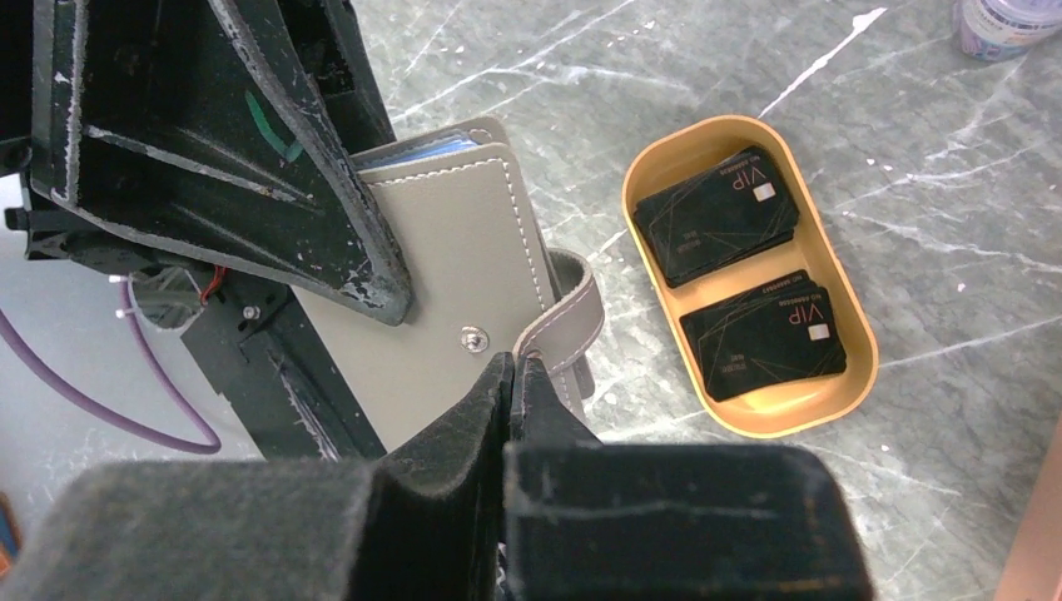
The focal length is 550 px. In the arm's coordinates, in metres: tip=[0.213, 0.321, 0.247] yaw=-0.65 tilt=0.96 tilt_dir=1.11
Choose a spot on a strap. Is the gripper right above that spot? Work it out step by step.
Strap: at (562, 332)
Where the gripper would land: (621, 346)
Error right in the image: about 0.011 m (measured in the arm's xy plane; from this camera angle, the point appears left of the landing spot)
Error up in the image: about 0.008 m
Image right, in the arm's axes = (cos(yaw), sin(yaw)) = (cos(-0.65), sin(-0.65)) = (0.796, -0.605)
Image up, in the arm's axes = (-sin(yaw), cos(yaw)) = (0.605, 0.796)
Move = error right * image right + error up * image up = 0.011 * (0.796, -0.605) + 0.008 * (0.605, 0.796) = (0.014, 0.000) m
New position = tip + move = (0.213, 0.321) + (0.014, 0.000) = (0.227, 0.321) m
Distance to move = sqrt(0.014^2 + 0.000^2) = 0.014 m
Lined up (within 0.02 m)? 0.014 < 0.02, so yes
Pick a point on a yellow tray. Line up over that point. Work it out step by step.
Yellow tray: at (779, 410)
Where the gripper would land: (621, 346)
Error right in the image: about 0.100 m
Error up in the image: about -0.039 m
Image right, in the arm's axes = (cos(yaw), sin(yaw)) = (cos(-0.65), sin(-0.65)) = (0.796, -0.605)
Image up, in the arm's axes = (-sin(yaw), cos(yaw)) = (0.605, 0.796)
Move = error right * image right + error up * image up = 0.100 * (0.796, -0.605) + (-0.039) * (0.605, 0.796) = (0.056, -0.092) m
New position = tip + move = (0.213, 0.321) + (0.056, -0.092) = (0.269, 0.229) m
Distance to move = sqrt(0.056^2 + (-0.092)^2) = 0.108 m
Already lined up (within 0.02 m)? 0.108 >= 0.02, so no
